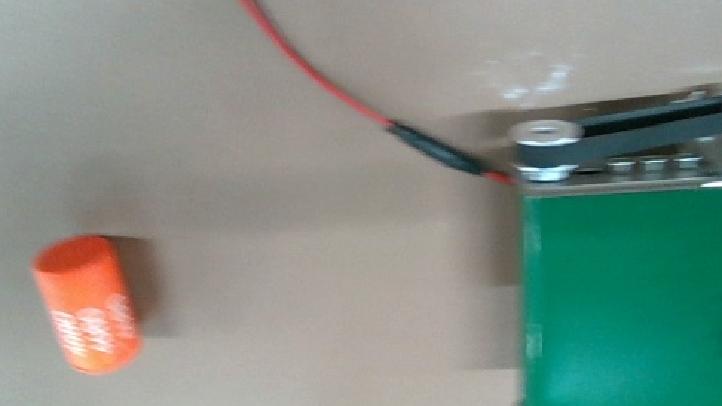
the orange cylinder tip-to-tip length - 9.2 cm
